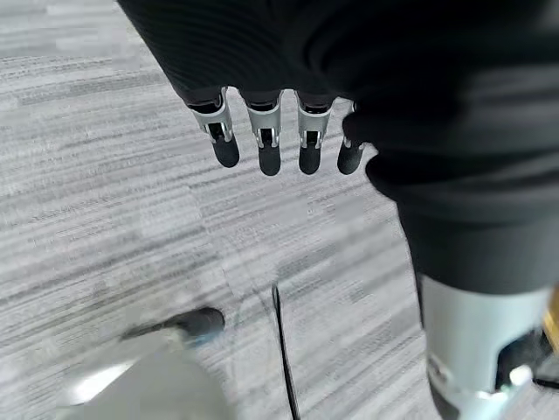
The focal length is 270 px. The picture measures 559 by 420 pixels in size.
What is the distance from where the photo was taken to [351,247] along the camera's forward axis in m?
0.709

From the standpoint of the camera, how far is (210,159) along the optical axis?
2.150ft

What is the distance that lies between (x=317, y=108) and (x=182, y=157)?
22.24 inches

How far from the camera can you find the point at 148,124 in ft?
2.076

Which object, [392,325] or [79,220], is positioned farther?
[392,325]

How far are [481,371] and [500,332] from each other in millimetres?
12

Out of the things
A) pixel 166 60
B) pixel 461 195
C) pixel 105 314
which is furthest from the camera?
pixel 105 314

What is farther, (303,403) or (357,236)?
(357,236)

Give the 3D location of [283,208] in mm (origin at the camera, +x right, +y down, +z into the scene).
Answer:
(-6, -43, 679)

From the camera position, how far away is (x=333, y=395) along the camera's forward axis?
60.8 centimetres

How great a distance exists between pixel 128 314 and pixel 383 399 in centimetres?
58.7

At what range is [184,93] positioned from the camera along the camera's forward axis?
104mm

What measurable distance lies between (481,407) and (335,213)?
663 mm

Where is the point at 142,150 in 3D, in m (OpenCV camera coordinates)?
(-0.319, -0.169, 0.613)

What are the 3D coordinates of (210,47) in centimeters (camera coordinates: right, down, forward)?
(-2.0, -4.8, 7.4)

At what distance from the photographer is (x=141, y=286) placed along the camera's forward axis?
0.544 meters

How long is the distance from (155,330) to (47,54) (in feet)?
2.139

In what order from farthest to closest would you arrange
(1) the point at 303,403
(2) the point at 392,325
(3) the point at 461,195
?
(2) the point at 392,325, (1) the point at 303,403, (3) the point at 461,195

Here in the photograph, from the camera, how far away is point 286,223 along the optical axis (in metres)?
0.672

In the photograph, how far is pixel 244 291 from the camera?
602 millimetres

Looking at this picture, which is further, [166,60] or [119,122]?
[119,122]

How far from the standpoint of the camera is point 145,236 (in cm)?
56.8
